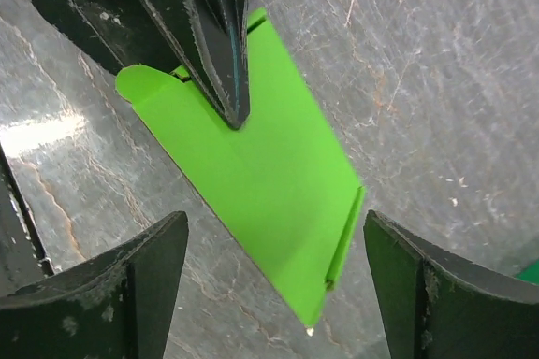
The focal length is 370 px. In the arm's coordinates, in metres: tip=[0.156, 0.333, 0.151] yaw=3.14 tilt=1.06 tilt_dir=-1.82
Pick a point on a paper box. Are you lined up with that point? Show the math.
Paper box: pixel (253, 170)
Going straight down, the gripper lands at: (258, 220)
Error right in the image: about -0.003 m
Error up in the image: about 0.022 m
Image right, in the arm's axes = (cos(yaw), sin(yaw)) = (cos(3.14), sin(3.14)) = (-1.000, 0.002)
Image up, in the arm's axes = (-sin(yaw), cos(yaw)) = (-0.002, -1.000)
Move = error right * image right + error up * image up = -0.003 * (-1.000, 0.002) + 0.022 * (-0.002, -1.000) = (0.003, -0.022) m
Target = tip + move = (0.156, 0.333) + (0.003, -0.022) = (0.159, 0.311) m
Distance to move = sqrt(0.003^2 + (-0.022)^2) = 0.022 m
Lined up (within 0.02 m)? 0.022 >= 0.02, so no
